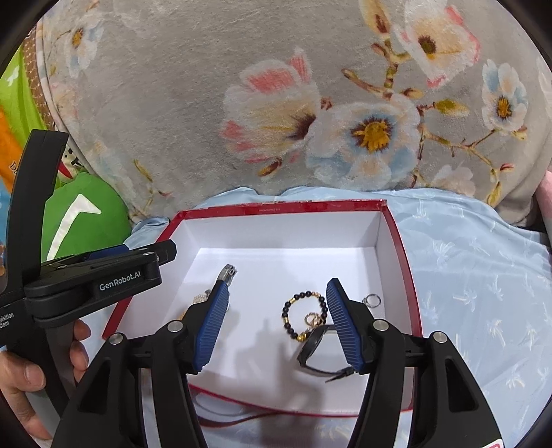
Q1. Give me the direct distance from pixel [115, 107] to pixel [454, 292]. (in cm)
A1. 68.9

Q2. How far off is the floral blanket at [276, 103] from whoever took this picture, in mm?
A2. 288

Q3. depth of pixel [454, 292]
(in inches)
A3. 9.1

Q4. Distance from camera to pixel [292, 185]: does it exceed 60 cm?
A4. no

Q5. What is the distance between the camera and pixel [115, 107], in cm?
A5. 28.4

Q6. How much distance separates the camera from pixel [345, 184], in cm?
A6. 39.6

